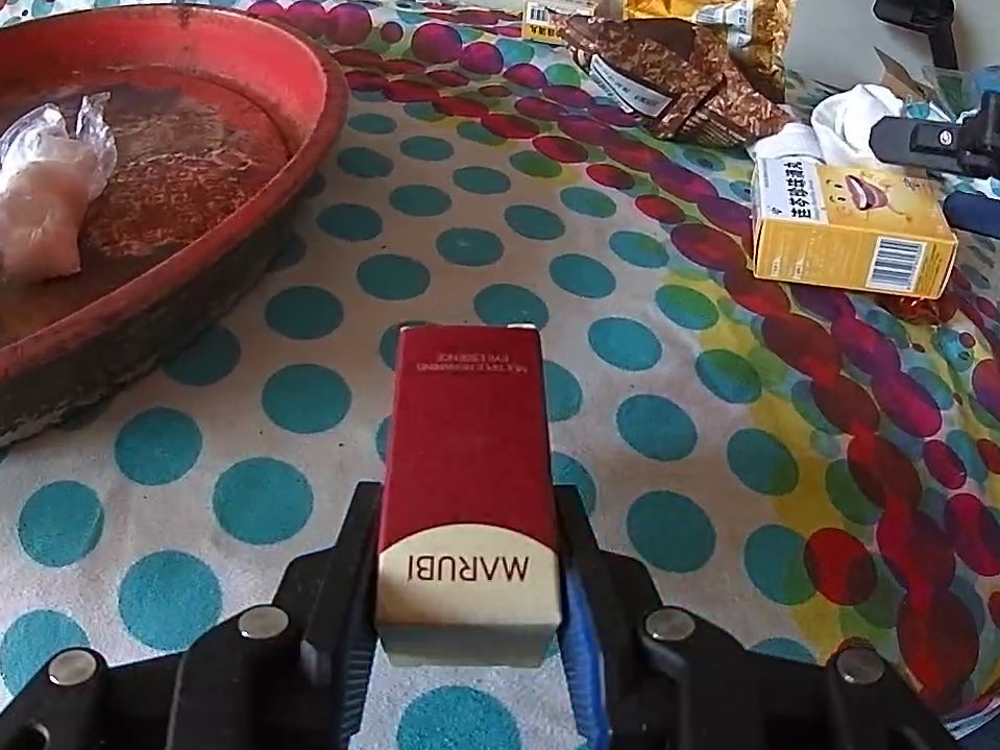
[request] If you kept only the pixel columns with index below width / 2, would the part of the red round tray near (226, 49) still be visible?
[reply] yes
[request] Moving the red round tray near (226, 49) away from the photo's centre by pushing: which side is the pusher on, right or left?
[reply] right
